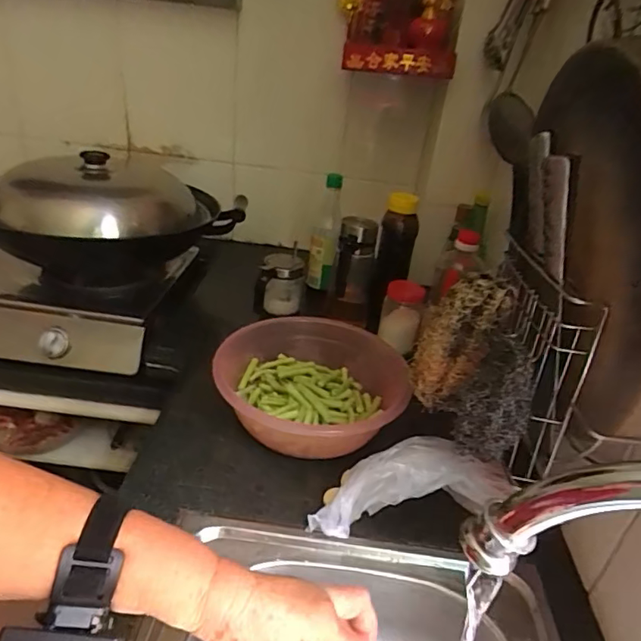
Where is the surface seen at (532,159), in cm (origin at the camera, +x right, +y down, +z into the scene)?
(20.7, -15.7, 50.2)

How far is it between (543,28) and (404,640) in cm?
88.3

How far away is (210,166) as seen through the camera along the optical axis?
1.190 m

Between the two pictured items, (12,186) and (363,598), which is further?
(12,186)

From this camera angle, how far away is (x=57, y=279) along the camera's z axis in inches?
37.81

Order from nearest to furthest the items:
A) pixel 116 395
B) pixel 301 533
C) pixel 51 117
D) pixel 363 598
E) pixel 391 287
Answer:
pixel 363 598 < pixel 301 533 < pixel 391 287 < pixel 116 395 < pixel 51 117

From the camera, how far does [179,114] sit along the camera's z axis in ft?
4.953

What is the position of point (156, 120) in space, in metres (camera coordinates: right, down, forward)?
(-0.501, -0.609, 1.567)

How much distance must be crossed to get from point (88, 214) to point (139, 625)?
2.115ft

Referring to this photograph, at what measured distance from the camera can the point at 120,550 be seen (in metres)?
0.320

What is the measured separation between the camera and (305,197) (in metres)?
1.205

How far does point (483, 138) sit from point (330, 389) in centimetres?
56.3

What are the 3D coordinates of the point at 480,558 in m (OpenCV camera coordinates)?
(0.074, 0.110, 0.238)

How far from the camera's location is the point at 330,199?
1.191 meters

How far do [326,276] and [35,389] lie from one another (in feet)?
1.893

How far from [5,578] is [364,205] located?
3.411 feet

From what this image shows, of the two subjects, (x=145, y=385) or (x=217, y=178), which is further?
(x=217, y=178)

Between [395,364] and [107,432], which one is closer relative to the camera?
[395,364]

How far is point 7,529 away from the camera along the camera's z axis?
0.293 metres

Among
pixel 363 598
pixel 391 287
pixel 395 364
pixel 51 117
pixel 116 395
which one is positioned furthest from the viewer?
pixel 51 117

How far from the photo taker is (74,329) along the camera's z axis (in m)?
0.896

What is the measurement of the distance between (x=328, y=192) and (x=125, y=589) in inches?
38.97

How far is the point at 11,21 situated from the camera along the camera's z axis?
3.838 feet
